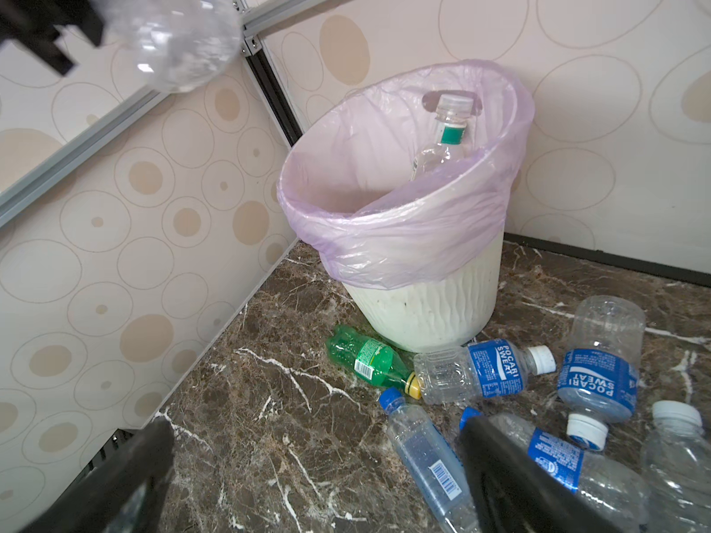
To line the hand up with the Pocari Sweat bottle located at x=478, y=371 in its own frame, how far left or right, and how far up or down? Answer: Right 20.3cm, down 19.1cm
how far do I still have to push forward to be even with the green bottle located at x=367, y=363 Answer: 26.8cm
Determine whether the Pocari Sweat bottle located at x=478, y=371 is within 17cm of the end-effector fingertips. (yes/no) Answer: No
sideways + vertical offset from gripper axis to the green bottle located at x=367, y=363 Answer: Right 7.7cm, down 23.2cm
